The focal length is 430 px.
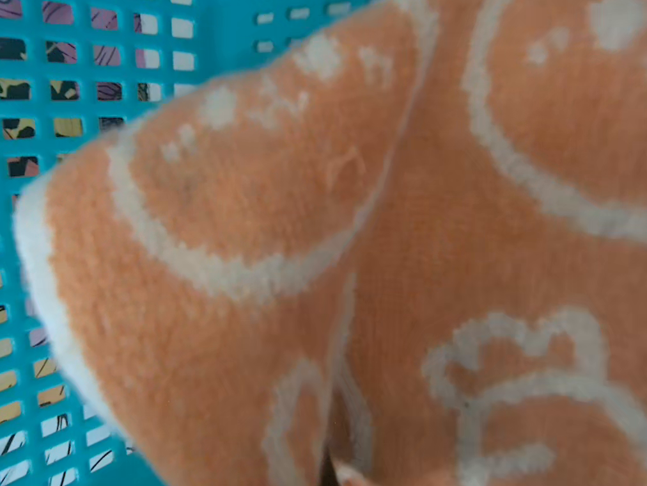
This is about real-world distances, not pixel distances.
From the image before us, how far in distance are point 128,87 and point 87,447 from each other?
0.123m

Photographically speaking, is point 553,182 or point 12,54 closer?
point 553,182

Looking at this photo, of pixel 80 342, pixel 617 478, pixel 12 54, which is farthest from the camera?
pixel 12 54

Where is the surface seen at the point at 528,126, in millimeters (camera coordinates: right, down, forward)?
(29, -16, 65)

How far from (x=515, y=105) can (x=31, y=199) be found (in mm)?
72

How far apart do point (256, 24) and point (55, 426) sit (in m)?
0.153

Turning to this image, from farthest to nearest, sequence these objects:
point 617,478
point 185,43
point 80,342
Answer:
1. point 185,43
2. point 617,478
3. point 80,342

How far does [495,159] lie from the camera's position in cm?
6.8

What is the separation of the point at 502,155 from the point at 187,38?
126mm

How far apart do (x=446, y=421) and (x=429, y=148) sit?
0.051 meters

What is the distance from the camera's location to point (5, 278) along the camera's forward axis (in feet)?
0.412

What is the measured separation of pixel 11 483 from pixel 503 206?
6.68 inches

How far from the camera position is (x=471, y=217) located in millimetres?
74

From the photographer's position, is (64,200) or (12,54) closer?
(64,200)

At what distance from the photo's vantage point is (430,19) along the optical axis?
2.53 inches

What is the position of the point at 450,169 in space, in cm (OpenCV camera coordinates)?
(2.0, -1.1, 7.2)

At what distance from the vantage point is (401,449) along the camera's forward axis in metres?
0.093

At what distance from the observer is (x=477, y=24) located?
0.064 metres

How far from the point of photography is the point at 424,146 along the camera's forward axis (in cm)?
7.2

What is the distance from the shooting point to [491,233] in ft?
0.240

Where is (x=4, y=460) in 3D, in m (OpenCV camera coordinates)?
(-0.104, 0.066, 0.137)

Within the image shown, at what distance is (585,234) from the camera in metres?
0.066

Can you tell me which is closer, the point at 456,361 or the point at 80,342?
the point at 80,342
